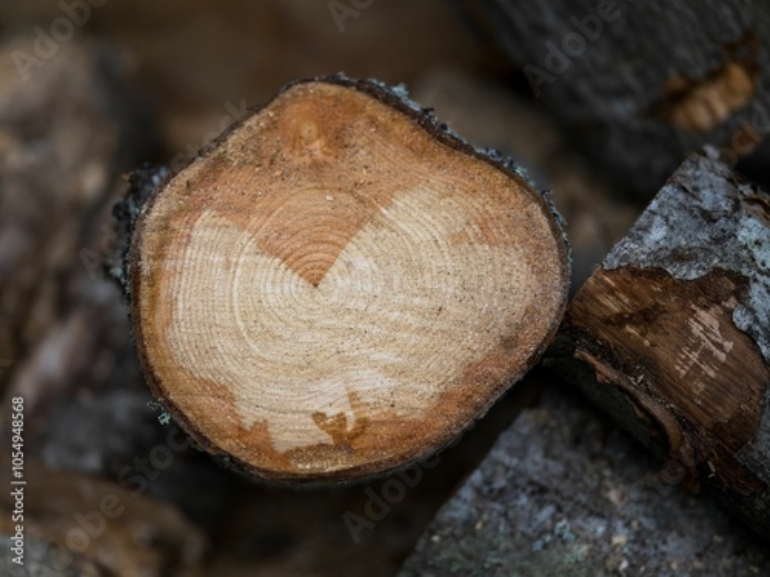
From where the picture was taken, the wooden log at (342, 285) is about 430 mm away.
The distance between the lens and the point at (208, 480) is 599 mm.
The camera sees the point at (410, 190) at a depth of 438 mm.
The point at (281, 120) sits 447 mm from the camera.
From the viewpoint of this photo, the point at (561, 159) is 610 mm away.
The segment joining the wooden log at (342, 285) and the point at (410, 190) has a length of 39 mm.
